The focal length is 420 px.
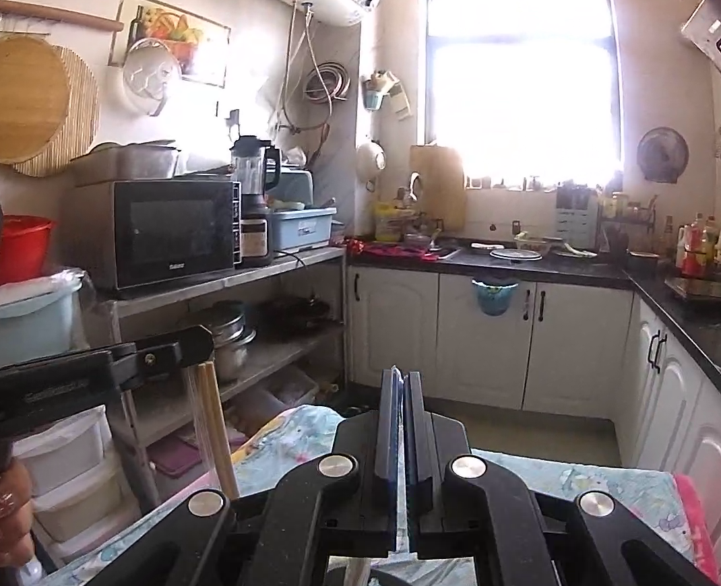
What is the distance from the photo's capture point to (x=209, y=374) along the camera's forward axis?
0.652ft

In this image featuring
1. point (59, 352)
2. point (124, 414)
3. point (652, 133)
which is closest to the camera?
point (59, 352)

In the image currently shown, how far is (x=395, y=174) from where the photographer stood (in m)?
2.21

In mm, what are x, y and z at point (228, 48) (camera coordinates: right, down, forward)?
(-579, -1013, 1453)

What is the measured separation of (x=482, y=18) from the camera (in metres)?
1.94

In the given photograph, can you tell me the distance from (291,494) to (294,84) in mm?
2106

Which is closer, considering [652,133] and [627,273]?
[627,273]

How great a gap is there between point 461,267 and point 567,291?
44.2cm

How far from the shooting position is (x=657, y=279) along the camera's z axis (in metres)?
1.29

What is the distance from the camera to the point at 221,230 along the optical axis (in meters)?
1.11

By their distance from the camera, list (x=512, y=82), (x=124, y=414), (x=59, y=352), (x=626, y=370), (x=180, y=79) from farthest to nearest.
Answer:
(x=512, y=82), (x=626, y=370), (x=180, y=79), (x=124, y=414), (x=59, y=352)

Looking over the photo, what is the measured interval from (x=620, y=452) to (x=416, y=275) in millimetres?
1106

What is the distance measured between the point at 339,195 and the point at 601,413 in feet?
5.34

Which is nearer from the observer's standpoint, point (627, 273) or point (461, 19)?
point (627, 273)

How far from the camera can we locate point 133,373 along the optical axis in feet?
0.48

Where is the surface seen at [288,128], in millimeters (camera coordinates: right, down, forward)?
(-367, -809, 1916)

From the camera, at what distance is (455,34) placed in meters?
2.03

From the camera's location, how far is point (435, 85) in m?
2.13

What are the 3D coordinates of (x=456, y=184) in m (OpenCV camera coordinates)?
(0.498, -0.568, 2.080)

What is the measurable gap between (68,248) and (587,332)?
181.5cm

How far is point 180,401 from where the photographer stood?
1.12m

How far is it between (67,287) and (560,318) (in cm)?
161.9

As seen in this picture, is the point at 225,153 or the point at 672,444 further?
the point at 225,153
